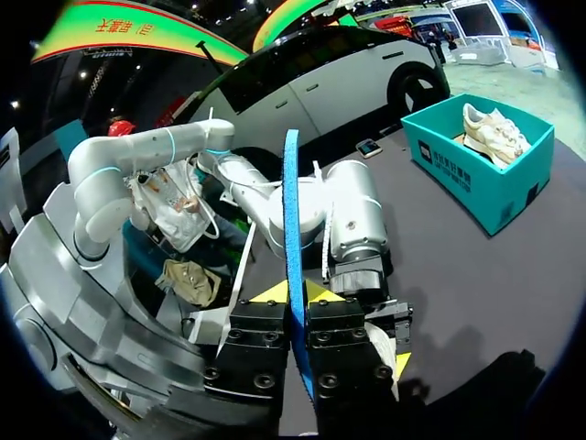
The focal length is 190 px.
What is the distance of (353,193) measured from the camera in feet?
1.038

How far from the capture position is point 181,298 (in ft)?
3.093

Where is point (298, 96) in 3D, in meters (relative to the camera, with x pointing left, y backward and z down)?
(-0.009, -2.074, -1.388)

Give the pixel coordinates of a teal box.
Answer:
(476, 179)

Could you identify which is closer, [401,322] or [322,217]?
[401,322]

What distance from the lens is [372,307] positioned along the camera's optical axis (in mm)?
225

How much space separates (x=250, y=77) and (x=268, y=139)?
907 millimetres

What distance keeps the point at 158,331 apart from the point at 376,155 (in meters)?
1.043

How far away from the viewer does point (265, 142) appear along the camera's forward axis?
2.447 metres

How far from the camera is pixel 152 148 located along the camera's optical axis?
326mm

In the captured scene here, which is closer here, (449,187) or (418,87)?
(449,187)

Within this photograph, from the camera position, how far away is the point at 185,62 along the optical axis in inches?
137.59

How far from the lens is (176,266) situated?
1.592m

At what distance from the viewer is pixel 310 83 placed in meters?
1.975

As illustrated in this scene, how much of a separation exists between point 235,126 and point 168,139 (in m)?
2.205

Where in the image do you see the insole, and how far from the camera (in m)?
[293,230], 0.096 m

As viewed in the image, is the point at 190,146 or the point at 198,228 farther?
the point at 198,228

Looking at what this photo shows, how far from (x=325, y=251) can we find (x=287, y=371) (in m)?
0.241

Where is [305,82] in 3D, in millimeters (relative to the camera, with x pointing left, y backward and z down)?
(-97, -1962, -1545)
